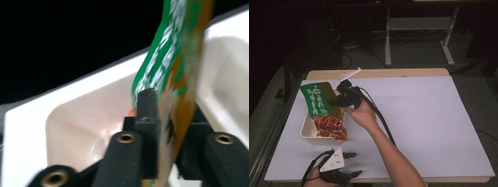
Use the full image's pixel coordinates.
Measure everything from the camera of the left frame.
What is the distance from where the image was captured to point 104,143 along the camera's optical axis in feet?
0.93

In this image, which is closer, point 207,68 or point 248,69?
point 248,69

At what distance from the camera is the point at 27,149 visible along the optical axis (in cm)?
32.0

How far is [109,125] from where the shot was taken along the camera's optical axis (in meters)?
0.28

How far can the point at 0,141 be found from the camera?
1258 mm

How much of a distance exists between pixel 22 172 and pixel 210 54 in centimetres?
29.6

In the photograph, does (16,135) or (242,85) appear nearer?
(242,85)

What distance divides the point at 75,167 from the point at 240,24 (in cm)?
36.9

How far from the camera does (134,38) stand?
38.84 inches

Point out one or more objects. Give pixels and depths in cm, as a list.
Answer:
- tray (26, 133): 34.0 cm

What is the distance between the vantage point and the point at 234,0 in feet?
3.42

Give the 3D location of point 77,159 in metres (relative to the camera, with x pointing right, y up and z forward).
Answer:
(-0.055, -0.078, 0.254)

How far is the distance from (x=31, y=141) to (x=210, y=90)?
0.907 feet

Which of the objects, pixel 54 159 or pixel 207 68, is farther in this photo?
pixel 207 68

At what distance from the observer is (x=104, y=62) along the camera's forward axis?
42.33 inches

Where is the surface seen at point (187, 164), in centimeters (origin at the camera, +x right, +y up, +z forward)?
(2.3, -2.6, 7.4)

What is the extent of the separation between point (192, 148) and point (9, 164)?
31.4cm

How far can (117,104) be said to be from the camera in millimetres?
254
